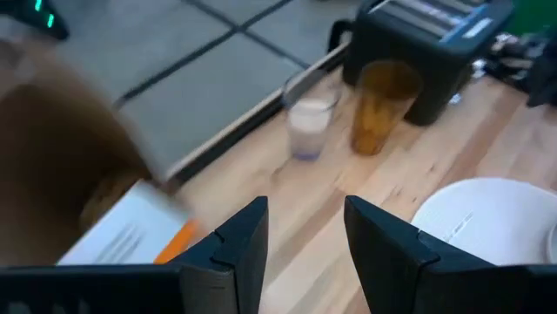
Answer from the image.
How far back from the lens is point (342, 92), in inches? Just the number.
25.1
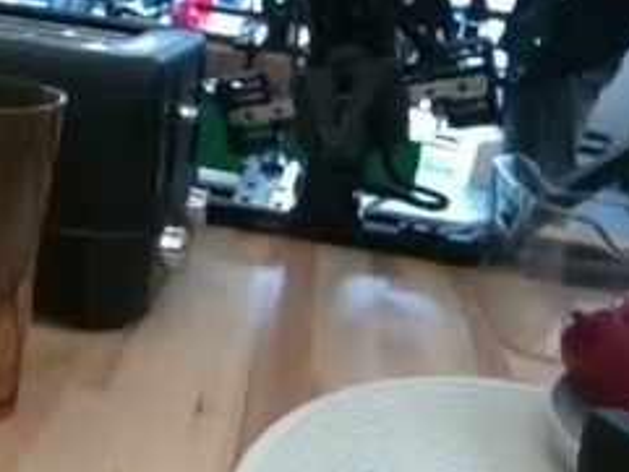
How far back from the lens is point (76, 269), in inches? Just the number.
20.2
